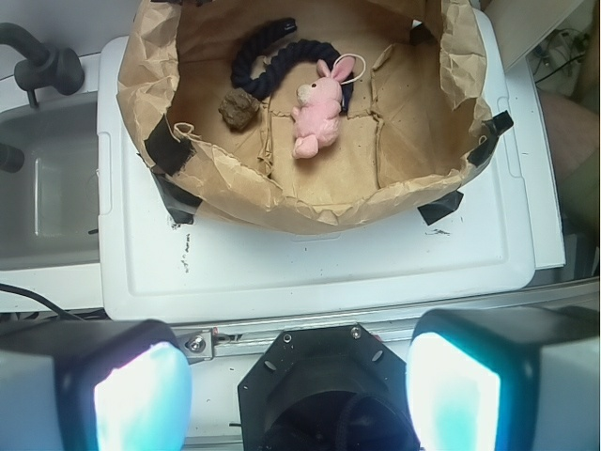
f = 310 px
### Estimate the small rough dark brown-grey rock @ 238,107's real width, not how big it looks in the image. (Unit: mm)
30

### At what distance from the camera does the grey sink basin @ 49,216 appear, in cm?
36.9

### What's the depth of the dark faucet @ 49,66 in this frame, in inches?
11.2

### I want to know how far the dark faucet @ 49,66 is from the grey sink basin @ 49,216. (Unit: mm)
180

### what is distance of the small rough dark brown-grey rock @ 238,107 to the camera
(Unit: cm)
27.4

